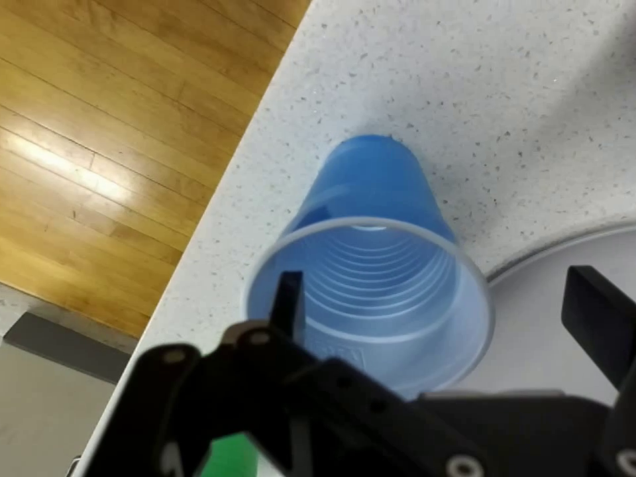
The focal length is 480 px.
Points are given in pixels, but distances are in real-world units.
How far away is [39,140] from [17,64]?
0.615 feet

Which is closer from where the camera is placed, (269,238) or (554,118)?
(554,118)

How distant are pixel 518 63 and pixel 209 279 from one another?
0.736 ft

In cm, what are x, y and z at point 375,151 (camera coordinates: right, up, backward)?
(2.8, 4.2, -23.1)

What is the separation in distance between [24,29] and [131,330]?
3.021ft

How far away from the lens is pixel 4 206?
4.508 ft

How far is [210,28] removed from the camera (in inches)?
42.06

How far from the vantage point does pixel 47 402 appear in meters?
1.444

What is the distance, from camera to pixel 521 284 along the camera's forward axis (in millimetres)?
297

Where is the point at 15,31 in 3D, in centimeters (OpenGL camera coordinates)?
(-67.1, 46.1, -110.9)

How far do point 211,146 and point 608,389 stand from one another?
3.470 feet

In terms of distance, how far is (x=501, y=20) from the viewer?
0.727 ft

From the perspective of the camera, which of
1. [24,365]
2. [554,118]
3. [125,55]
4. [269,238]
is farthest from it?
[24,365]

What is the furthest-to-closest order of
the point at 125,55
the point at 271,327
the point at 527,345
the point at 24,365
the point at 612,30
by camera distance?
the point at 24,365 → the point at 125,55 → the point at 527,345 → the point at 612,30 → the point at 271,327

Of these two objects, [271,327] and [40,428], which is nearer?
[271,327]

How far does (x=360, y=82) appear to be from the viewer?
9.61 inches

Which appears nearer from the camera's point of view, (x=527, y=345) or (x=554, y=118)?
(x=554, y=118)

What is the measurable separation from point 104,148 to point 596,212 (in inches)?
48.15

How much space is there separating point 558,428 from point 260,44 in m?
1.109

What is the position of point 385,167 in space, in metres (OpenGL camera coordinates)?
(0.029, 0.031, -0.208)

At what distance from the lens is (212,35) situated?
1.075m

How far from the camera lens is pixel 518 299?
30.6 cm

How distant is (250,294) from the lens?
0.176 meters
